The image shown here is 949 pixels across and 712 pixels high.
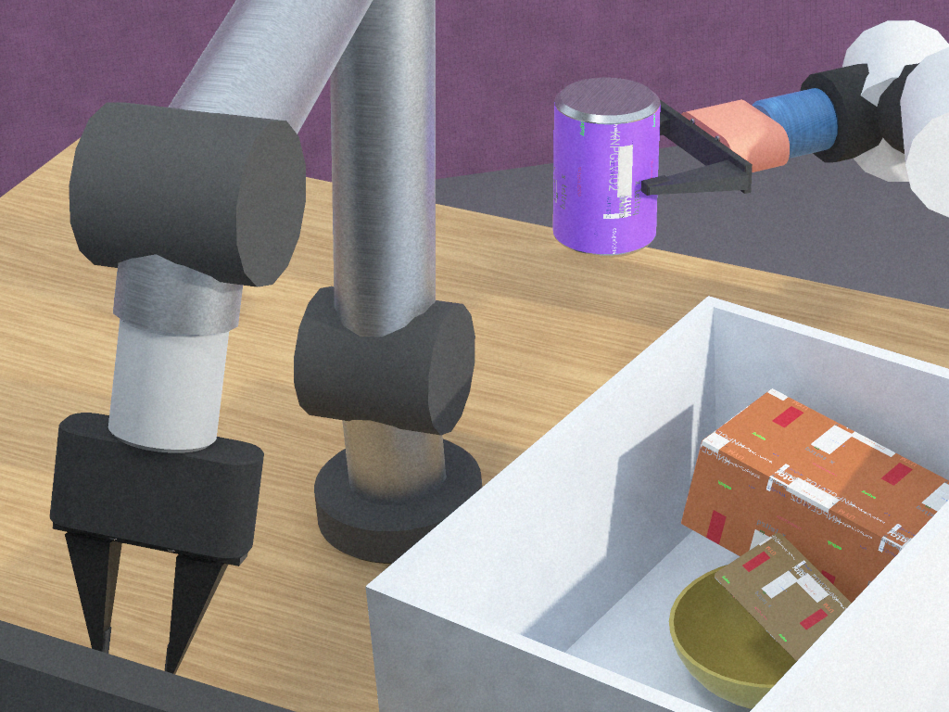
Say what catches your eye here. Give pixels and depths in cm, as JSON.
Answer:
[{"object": "can", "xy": [605, 166], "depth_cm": 182.5}]

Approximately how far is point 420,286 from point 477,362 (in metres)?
0.294

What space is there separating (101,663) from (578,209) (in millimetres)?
876

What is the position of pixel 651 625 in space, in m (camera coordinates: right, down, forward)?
(0.119, 0.181, 1.764)

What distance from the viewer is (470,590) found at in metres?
1.624

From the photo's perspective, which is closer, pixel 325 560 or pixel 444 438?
pixel 325 560

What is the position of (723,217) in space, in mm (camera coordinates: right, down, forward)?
(383, -213, 4043)

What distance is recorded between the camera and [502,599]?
1.659m

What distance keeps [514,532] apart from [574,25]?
8.334 feet

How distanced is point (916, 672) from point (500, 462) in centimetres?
45.0

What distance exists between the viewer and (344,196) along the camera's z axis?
1753 mm

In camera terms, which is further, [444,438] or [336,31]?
[444,438]

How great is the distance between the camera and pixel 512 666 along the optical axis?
4.914 feet

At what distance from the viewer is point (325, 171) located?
4.168m

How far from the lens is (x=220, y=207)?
4.525 ft

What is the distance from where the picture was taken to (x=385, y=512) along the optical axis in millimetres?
1839

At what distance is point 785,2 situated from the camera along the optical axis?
13.606ft

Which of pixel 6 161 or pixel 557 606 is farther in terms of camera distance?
pixel 6 161
